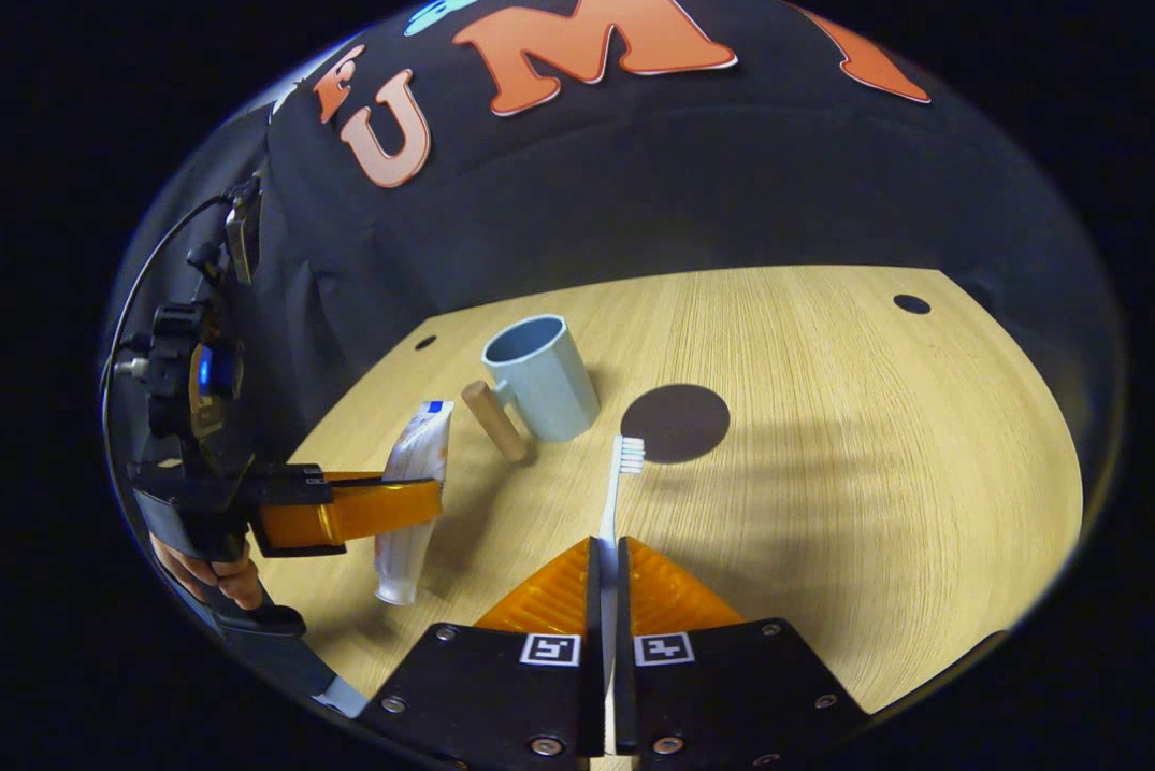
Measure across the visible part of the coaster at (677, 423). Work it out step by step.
Actual size ≈ 9.1 cm
Edges: (621, 424), (728, 424)
Apparent size = 728 - 621 = 107 px
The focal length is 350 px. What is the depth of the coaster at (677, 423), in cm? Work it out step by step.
Depth = focal length · actual size / apparent size = 350 · 9.1 / 107 = 29.8 cm
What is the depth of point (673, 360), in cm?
35.1
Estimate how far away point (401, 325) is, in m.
0.76
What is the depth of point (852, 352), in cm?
27.4
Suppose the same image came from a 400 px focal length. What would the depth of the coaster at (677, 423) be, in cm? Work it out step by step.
Depth = focal length · actual size / apparent size = 400 · 9.1 / 107 = 34.0 cm
